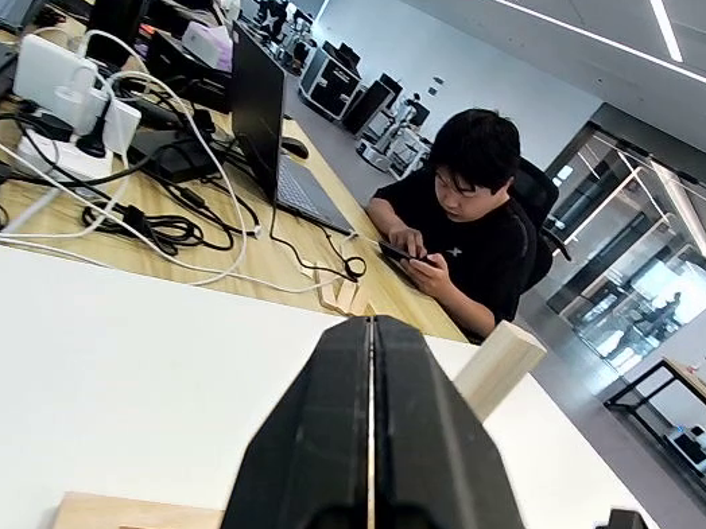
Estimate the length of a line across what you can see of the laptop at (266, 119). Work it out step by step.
Physical size ≈ 41.9 cm
Endpoints: (234, 47), (311, 221)
Size in the image = √((311 - 234)² + (221 - 47)²) = 190 px
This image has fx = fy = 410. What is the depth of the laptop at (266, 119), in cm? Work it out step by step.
Distance = focal length × physical size / size in the image = 410 × 41.9 / 190 = 90.4 cm
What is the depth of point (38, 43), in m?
0.485
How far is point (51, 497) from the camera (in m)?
0.246
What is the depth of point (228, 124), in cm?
106.3
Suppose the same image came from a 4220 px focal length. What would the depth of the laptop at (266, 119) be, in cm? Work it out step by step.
Distance = focal length × physical size / size in the image = 4220 × 41.9 / 190 = 930.6 cm
